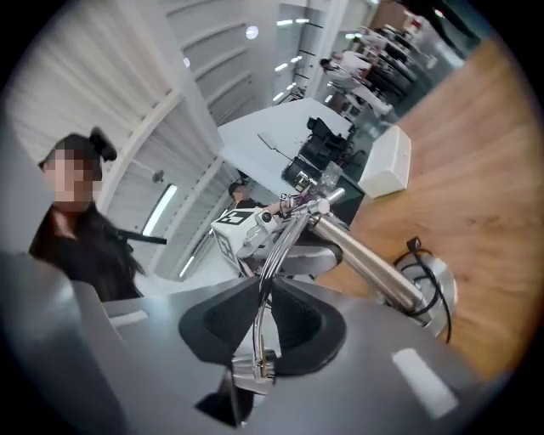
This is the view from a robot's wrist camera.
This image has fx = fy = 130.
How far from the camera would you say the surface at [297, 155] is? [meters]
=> Estimated at 2.92 metres.
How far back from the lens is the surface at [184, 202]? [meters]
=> That's 2.78 metres.
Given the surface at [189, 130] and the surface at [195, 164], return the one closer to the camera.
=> The surface at [189, 130] is nearer.
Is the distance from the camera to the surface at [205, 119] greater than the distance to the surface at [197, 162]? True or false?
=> False
